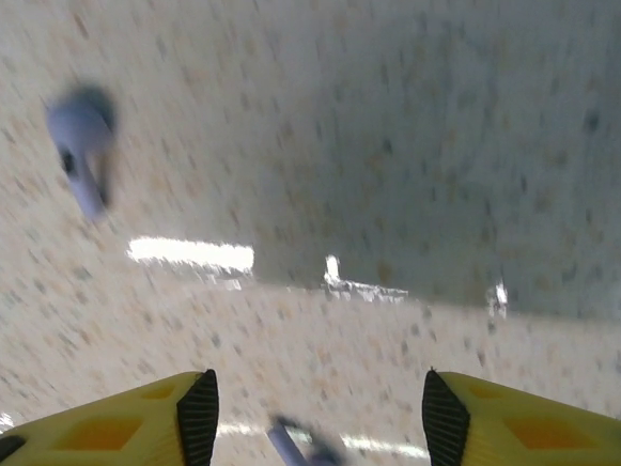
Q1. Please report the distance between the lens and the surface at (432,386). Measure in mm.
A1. That's 86mm.

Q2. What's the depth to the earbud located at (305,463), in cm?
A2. The depth is 13.5cm.

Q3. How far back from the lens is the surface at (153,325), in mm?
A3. Its depth is about 135mm.

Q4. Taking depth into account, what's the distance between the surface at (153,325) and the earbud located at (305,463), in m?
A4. approx 0.067m

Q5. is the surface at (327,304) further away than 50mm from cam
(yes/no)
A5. yes

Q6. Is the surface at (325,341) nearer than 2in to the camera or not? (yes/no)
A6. no

